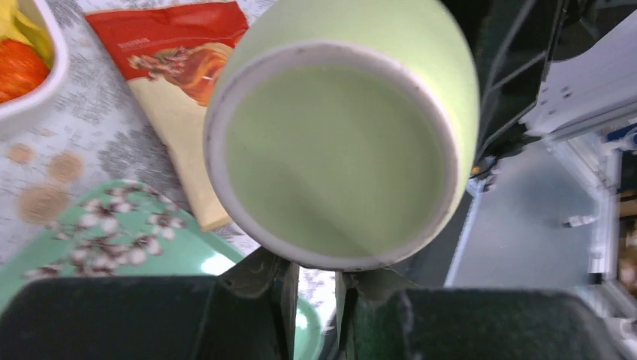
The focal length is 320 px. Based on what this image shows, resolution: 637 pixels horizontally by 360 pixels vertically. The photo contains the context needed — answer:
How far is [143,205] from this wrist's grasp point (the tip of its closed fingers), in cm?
27.5

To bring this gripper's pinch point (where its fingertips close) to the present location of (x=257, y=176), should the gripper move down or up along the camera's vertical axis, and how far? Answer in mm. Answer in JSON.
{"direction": "up", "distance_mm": 20}

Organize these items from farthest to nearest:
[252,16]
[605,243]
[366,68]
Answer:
[605,243] → [252,16] → [366,68]

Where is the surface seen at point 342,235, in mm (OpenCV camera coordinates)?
(6, 13, 83)

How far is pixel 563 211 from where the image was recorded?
0.753 m

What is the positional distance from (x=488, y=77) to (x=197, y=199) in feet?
1.007

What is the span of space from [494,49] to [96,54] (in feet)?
1.389

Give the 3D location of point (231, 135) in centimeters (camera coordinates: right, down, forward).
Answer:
(-2.1, -1.2, 7.8)

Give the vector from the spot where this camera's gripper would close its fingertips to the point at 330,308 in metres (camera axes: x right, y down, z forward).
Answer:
(0.015, 0.145, 0.272)

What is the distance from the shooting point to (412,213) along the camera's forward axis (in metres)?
0.080

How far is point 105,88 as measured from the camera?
366 mm

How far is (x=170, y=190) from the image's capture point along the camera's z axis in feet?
1.213

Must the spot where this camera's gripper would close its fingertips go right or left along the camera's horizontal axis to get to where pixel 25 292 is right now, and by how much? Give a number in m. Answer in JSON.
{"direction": "left", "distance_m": 0.029}

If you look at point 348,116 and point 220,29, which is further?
point 220,29

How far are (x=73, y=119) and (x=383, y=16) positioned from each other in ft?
1.275

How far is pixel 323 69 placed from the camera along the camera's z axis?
0.230 feet

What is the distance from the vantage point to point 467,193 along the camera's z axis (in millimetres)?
605

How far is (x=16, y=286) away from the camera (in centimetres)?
28.6

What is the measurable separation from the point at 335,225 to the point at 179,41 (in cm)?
40.6

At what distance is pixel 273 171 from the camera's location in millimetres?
80

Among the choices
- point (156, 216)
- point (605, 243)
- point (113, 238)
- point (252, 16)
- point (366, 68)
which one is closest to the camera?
point (366, 68)

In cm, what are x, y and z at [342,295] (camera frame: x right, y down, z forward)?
(0.6, 3.0, 8.7)

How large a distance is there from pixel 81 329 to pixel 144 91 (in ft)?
1.261

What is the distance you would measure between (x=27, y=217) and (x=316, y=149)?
1.184ft

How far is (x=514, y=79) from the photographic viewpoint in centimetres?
15.6

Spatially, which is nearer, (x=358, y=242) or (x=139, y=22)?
(x=358, y=242)

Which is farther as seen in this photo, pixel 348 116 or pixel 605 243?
pixel 605 243
